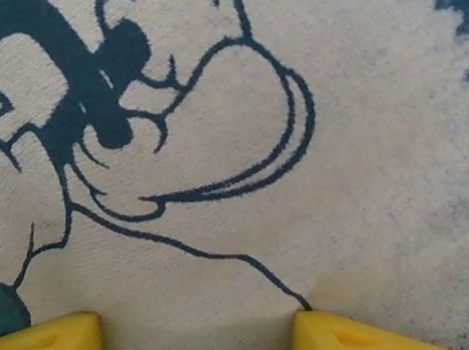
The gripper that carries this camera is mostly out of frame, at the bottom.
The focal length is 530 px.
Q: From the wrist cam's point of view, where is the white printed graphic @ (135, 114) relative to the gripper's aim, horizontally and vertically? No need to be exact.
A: Slide 9 millimetres to the left and 41 millimetres up.
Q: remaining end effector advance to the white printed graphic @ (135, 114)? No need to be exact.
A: Roughly 5 millimetres ahead of the tips.
